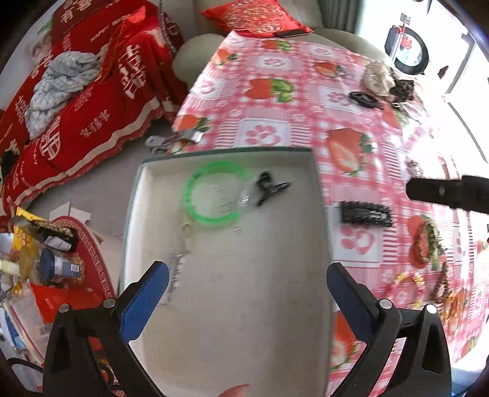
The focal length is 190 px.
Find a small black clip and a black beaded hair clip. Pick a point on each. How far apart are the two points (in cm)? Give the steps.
Small black clip: pixel (265, 182), depth ≈ 19.9 cm
Black beaded hair clip: pixel (360, 213), depth ≈ 19.2 cm
Difference in the image plane ≈ 11.8 cm
Depth difference = 19.9 − 19.2 = 0.7 cm
Distance = √(difference in the image plane² + depth difference²) = √(11.8² + 0.7²) = 11.8 cm
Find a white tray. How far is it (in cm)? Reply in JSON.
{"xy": [247, 315], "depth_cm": 16.7}
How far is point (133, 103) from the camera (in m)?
0.671
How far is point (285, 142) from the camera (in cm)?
24.1
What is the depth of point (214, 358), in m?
0.151
